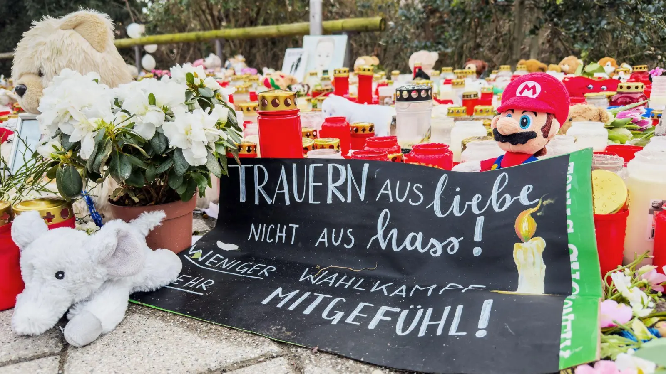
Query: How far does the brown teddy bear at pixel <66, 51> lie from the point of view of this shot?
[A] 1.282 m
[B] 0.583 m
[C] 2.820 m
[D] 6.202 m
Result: A
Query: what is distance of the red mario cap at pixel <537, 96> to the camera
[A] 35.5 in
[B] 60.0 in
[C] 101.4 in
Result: A
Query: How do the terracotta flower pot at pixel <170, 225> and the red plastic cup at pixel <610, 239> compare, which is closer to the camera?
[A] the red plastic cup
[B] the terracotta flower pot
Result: A
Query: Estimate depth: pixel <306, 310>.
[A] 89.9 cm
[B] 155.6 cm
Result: A
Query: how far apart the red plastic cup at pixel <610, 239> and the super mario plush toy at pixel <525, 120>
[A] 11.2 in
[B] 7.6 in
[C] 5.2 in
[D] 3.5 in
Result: B
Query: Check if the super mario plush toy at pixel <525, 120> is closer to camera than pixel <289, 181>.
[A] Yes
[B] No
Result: A
